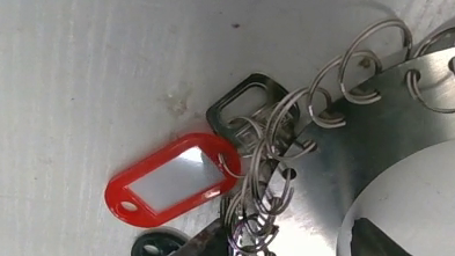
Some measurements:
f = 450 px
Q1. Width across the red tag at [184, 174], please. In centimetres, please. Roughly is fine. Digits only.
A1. 2

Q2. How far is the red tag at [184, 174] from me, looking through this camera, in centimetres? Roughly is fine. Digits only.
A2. 14

